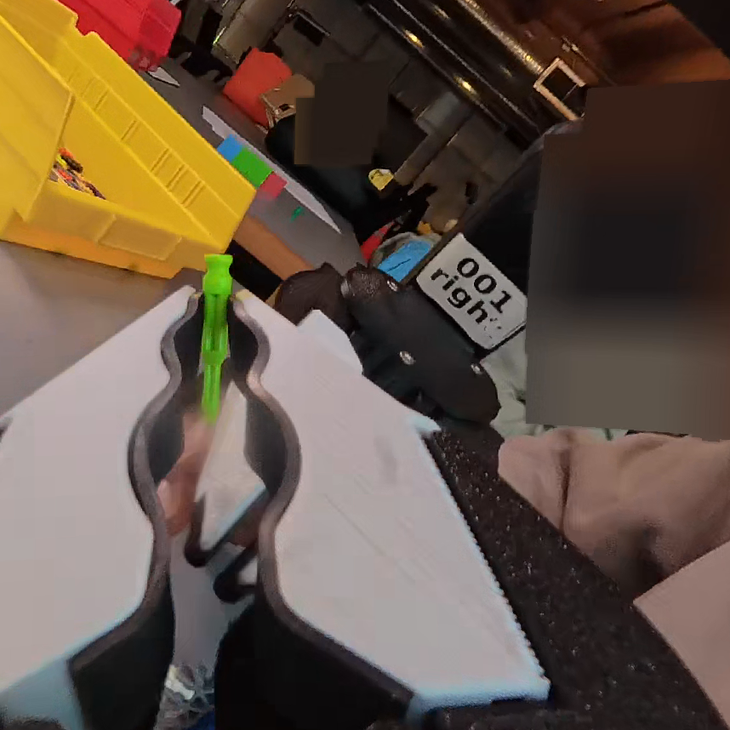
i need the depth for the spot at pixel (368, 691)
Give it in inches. approx. 2.6 in
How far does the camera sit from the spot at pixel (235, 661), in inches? approx. 9.4 in
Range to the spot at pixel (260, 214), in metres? approx. 0.736 m
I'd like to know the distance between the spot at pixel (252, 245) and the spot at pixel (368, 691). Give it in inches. approx. 25.8 in
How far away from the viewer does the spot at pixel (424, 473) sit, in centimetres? approx. 9.3 cm
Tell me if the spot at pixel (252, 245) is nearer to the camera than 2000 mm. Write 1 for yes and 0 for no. 1
